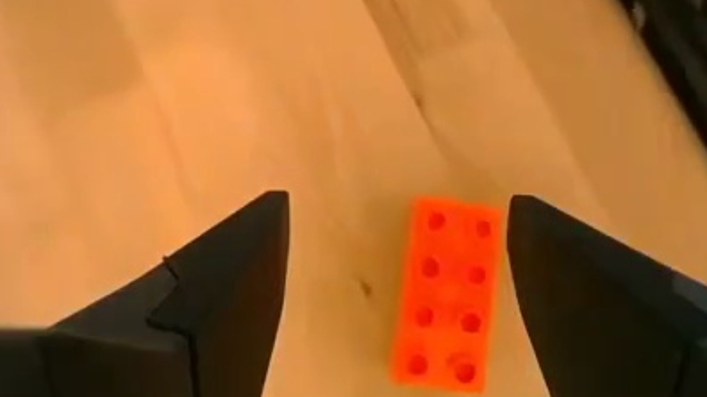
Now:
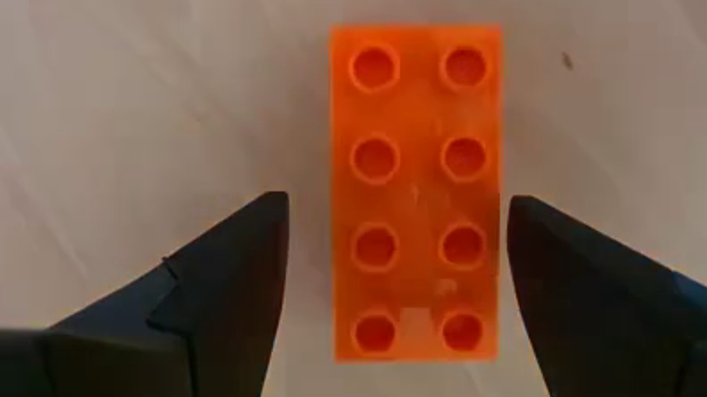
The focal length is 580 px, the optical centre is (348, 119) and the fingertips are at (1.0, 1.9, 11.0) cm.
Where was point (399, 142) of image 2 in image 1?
[443, 262]
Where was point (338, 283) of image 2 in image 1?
[401, 334]
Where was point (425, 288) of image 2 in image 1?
[447, 344]
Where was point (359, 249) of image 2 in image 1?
[415, 317]
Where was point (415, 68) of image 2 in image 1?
[456, 225]
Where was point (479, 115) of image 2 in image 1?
[486, 254]
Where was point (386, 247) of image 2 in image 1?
[429, 317]
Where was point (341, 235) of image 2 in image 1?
[406, 308]
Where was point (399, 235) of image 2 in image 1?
[437, 312]
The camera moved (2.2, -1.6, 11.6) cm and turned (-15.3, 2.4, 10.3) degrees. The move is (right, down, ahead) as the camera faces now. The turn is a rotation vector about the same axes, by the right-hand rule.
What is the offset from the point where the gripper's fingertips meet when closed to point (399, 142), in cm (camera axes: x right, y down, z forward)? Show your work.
Same point in image 1: (443, 262)
Lens distortion: small
Corrected for the turn = (443, 262) rotated by (15.3, -2.4, -10.3) degrees = (426, 88)
Disparity in y = 88 - 142 = -54 px
Pixels from centre = 88 - 119 = -31 px
Depth = (focal length × move down - pixels from centre × move ahead) / disparity = (580 × (-1.6) - (-31) × 11.6) / (-54) = (-928 - (-359.6)) / (-54) = -568.4 / (-54) = 10.5 cm
Right of the camera = (x - centre x) × depth / focal length = (399 - 348) × 10.5 / 580 = 0.9 cm
Down from the camera = (y - centre y) × depth / focal length = (142 - 119) × 10.5 / 580 = 0.4 cm
From the fingertips = (right, down, depth) - fingertips = (0.9, 0.4, 10.5) - (1.0, 1.9, 11.0) = (-0.1, -1.5, -0.5) cm
Between the fingers? maybe
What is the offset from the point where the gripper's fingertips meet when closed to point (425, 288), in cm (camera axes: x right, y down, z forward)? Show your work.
Same point in image 1: (447, 344)
Lens distortion: small
Corrected for the turn = (447, 344) rotated by (15.3, -2.4, -10.3) degrees = (440, 161)
Disparity in y = 161 - 288 = -127 px
Pixels from centre = 161 - 119 = 42 px
Depth = (focal length × move down - pixels from centre × move ahead) / disparity = (580 × (-1.6) - 42 × 11.6) / (-127) = (-928 - 487.2) / (-127) = -1415.2 / (-127) = 11.1 cm
Right of the camera = (x - centre x) × depth / focal length = (425 - 348) × 11.1 / 580 = 1.5 cm
Down from the camera = (y - centre y) × depth / focal length = (288 - 119) × 11.1 / 580 = 3.2 cm
From the fingertips = (right, down, depth) - fingertips = (1.5, 3.2, 11.1) - (1.0, 1.9, 11.0) = (0.5, 1.3, 0.1) cm
Between the fingers? maybe
